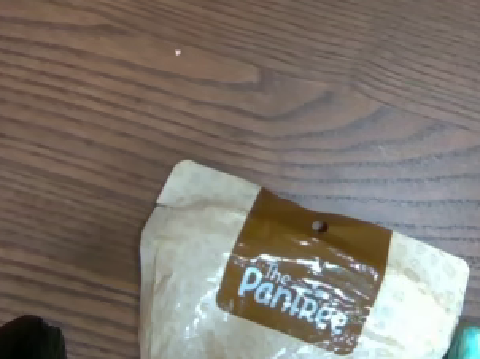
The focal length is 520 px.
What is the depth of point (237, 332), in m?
0.22
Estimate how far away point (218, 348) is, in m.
0.22
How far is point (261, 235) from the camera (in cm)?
23.3
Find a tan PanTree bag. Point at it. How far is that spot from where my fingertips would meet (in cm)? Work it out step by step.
Where the fingertips would meet: at (300, 347), depth ≈ 9.5 cm
Tan PanTree bag: at (290, 340), depth ≈ 22.7 cm
Forward = object depth − fingertip depth = 22.7 − 9.5 = 13.2 cm
Right of the fingertips ≈ -0.6 cm
Down from the fingertips ≈ 4.4 cm
Distance = √(forward² + right² + down²) = √(13.2² + (-0.6)² + 4.4²) = 13.9 cm
